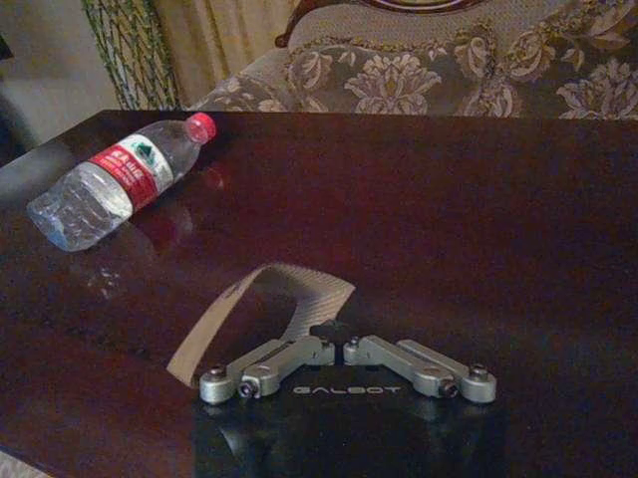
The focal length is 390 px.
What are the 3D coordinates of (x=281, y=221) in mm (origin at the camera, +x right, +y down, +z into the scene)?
(-29, -18, 349)

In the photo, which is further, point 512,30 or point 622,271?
point 512,30

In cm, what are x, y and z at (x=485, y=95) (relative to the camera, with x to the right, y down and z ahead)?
(55.5, -47.4, 125.4)

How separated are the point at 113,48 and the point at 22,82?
753 millimetres

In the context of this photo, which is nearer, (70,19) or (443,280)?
(443,280)

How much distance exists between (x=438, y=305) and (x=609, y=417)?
0.336 feet

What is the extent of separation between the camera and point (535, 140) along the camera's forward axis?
0.39 meters

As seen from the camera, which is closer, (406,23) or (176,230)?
(176,230)

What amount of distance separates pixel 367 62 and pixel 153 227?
46.57 inches

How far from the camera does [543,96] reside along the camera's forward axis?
44.90 inches

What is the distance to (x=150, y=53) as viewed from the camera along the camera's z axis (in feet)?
5.92

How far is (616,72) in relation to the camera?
1058 millimetres

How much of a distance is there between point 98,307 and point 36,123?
2485mm

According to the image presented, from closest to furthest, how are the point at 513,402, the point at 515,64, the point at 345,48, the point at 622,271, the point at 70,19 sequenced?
the point at 513,402 < the point at 622,271 < the point at 515,64 < the point at 345,48 < the point at 70,19

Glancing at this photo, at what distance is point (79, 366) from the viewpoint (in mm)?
260

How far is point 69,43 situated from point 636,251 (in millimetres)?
2886

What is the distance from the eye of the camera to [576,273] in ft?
0.85

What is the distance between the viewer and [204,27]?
224.6 centimetres

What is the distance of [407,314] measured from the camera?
0.25m

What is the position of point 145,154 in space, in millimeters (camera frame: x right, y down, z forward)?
(-164, -84, 375)

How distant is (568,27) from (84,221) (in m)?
1.32

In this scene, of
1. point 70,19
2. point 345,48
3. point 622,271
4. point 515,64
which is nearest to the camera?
point 622,271

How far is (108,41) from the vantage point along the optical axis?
1.73 meters
